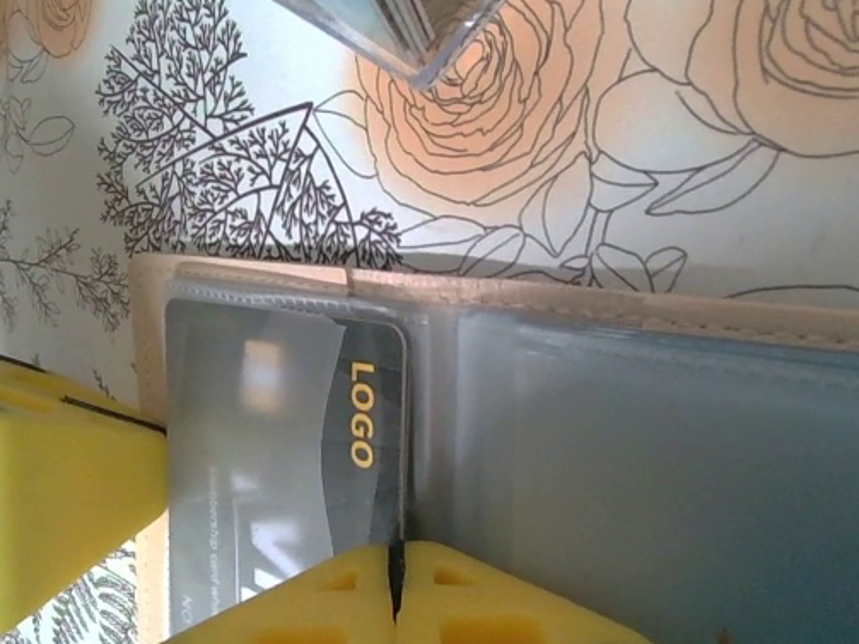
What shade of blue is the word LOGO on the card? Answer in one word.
Yellow
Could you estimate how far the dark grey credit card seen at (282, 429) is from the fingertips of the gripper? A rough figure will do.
The Euclidean distance from the gripper fingertips to the dark grey credit card seen at (282, 429) is 3 cm.
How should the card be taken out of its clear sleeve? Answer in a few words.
Slide it out gently without bending it.
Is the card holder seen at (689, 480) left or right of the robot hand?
The card holder seen at (689, 480) is positioned to the gripper's right.
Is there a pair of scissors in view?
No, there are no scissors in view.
